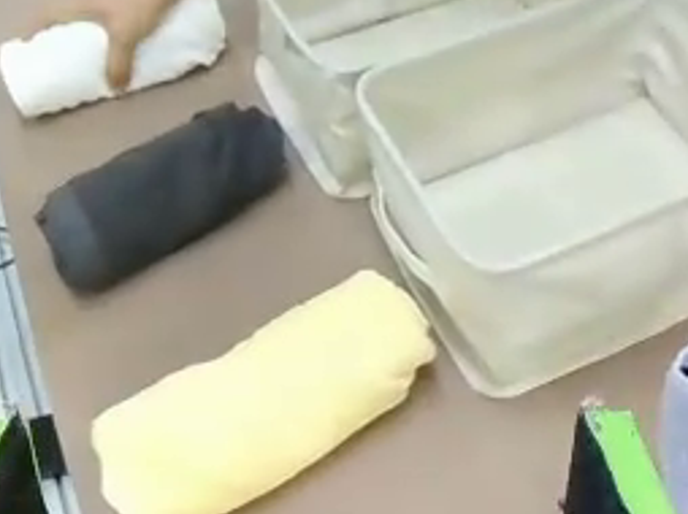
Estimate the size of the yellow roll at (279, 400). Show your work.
Actual size ≈ 23.7 cm
Endpoints: (104, 496), (425, 321)
Apparent size = √((425 - 104)² + (496 - 321)²) = 366 px
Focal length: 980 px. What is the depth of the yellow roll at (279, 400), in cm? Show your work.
Depth = focal length × actual size / apparent size = 980 × 23.7 / 366 = 63.5 cm
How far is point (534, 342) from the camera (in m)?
0.614
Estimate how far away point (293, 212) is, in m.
0.809
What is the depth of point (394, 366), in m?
0.628
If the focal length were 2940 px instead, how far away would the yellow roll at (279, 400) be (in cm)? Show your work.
Depth = focal length × actual size / apparent size = 2940 × 23.7 / 366 = 190.4 cm
